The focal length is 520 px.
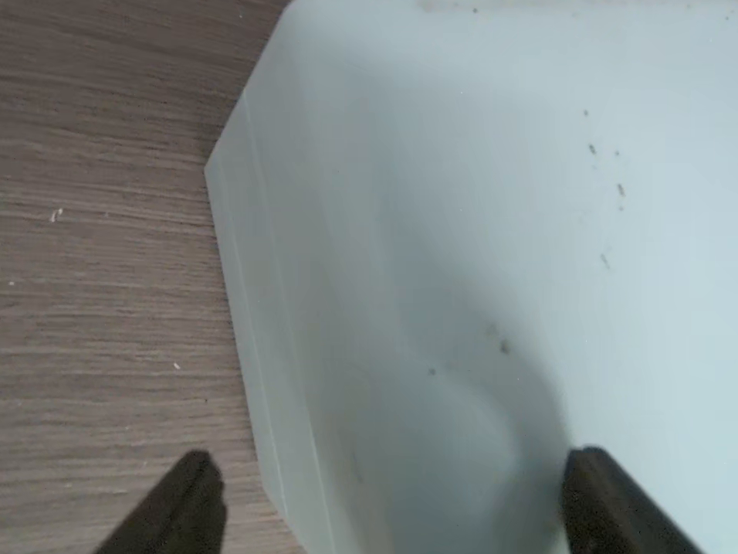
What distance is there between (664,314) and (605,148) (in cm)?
3.8

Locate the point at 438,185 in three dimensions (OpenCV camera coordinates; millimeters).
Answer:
(13, -16, 95)

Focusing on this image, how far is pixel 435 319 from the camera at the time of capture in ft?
0.31

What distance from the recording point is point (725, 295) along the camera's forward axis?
0.426 ft

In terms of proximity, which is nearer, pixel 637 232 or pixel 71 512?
pixel 637 232

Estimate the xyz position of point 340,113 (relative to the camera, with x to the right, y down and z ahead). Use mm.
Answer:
(-5, -29, 95)

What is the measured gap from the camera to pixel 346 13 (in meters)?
0.09

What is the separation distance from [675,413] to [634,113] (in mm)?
64

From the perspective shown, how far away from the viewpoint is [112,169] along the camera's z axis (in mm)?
224

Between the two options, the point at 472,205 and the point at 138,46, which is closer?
the point at 472,205

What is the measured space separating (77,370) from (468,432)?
0.595 ft

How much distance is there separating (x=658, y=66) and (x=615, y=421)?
0.08 metres

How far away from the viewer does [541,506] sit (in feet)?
0.33

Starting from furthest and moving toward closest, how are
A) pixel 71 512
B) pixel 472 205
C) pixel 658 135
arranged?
1. pixel 71 512
2. pixel 658 135
3. pixel 472 205

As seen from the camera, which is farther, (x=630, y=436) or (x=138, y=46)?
(x=138, y=46)

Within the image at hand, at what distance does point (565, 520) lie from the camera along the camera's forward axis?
4.00 inches

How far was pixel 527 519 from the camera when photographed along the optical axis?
0.10 metres

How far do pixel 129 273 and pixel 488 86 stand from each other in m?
0.18

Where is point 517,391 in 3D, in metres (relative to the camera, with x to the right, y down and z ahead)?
(0.028, 0.019, 0.099)

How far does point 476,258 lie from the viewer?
9.8cm

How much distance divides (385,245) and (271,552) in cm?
19.7

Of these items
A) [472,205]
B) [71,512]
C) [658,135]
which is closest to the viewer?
[472,205]

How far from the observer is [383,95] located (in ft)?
0.31
